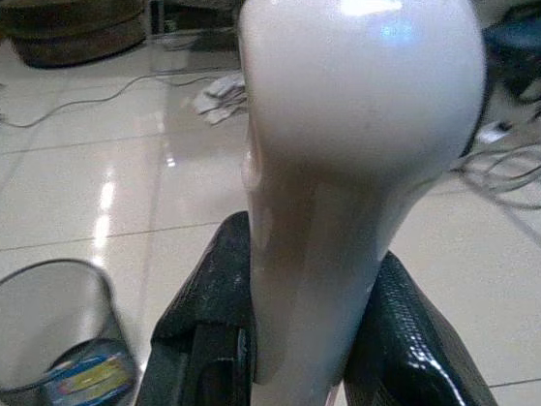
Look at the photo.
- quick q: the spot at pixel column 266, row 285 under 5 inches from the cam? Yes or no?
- Yes.
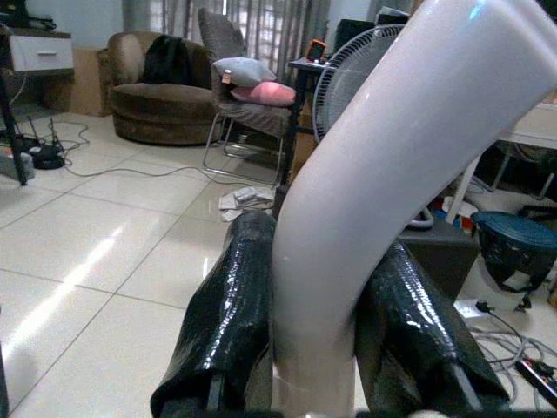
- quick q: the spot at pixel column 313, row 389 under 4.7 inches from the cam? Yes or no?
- Yes.
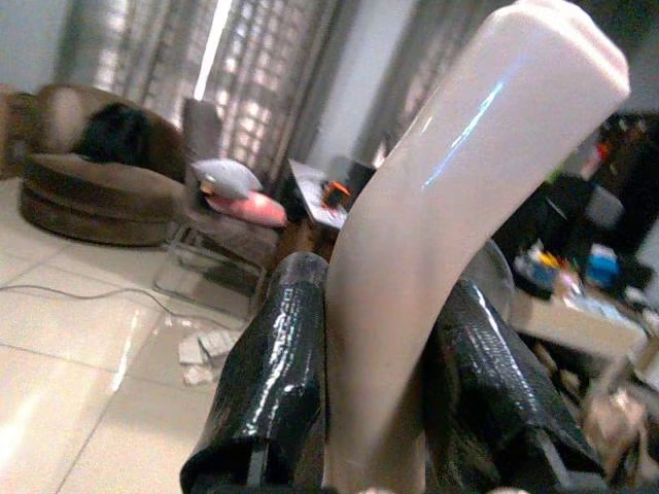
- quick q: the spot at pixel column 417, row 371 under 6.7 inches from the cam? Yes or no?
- Yes.
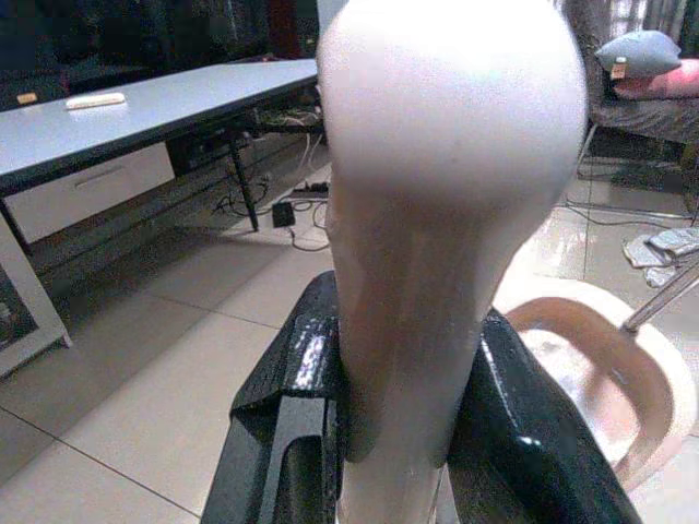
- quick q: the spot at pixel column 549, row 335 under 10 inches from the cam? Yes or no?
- No.
